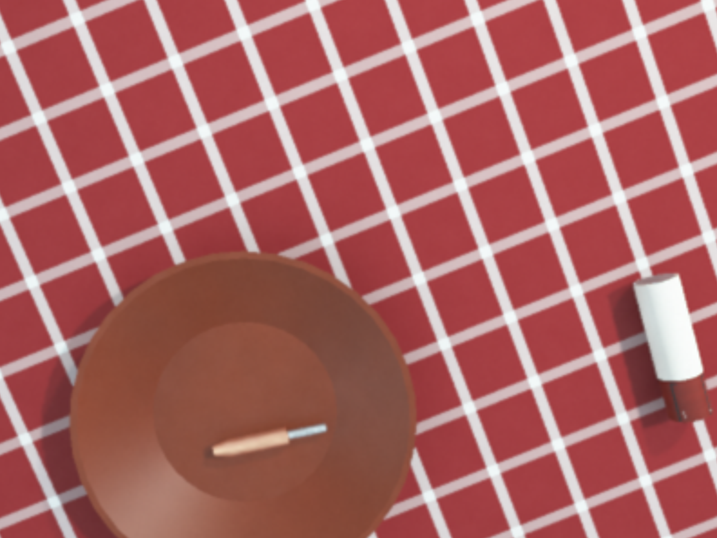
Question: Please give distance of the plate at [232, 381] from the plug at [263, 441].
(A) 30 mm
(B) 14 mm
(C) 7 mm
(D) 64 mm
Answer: A

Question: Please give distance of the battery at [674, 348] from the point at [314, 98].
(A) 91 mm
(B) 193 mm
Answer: B

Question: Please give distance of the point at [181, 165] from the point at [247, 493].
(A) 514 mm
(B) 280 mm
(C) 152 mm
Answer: C

